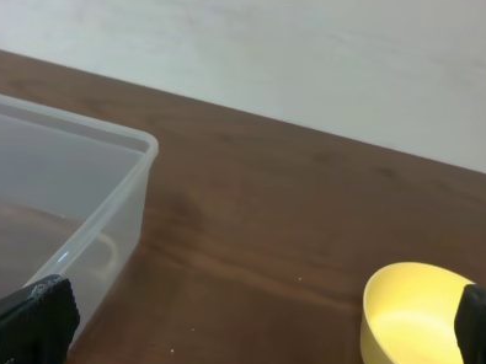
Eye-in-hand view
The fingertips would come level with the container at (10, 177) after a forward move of 0.23 m.
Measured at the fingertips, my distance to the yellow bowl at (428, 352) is 0.27 m.
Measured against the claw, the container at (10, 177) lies left.
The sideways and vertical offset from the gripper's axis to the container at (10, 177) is 0.21 m left and 0.08 m down.
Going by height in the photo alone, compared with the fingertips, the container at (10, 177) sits higher.
